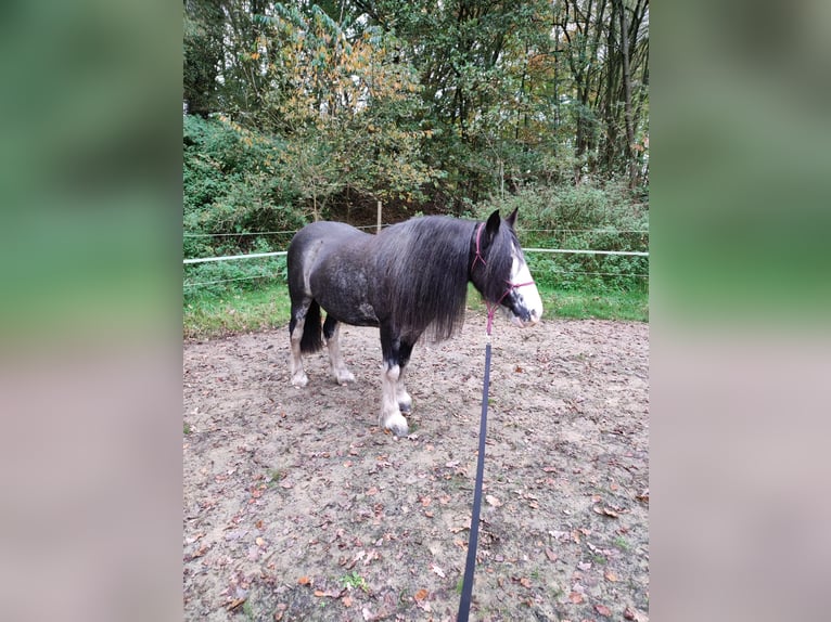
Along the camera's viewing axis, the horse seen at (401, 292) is 10 feet out.
